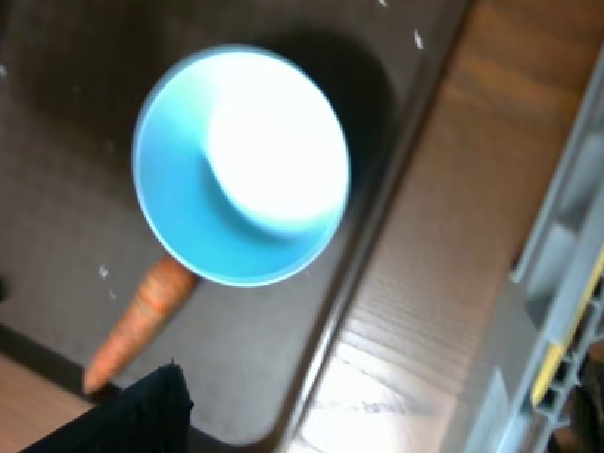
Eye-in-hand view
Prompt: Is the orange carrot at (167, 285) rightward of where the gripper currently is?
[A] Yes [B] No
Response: [B]

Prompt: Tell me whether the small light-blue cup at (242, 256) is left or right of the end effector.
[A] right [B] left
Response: [B]

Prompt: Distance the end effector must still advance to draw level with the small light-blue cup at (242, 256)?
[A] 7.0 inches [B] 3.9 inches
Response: [A]

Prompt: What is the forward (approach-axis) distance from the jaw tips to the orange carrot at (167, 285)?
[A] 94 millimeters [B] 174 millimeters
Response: [B]

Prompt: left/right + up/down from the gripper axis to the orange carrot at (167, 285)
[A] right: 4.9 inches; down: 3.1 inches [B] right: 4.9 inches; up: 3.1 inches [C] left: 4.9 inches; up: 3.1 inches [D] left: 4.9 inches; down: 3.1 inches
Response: [D]

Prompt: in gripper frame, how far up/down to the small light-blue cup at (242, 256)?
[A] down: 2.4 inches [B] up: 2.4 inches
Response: [A]

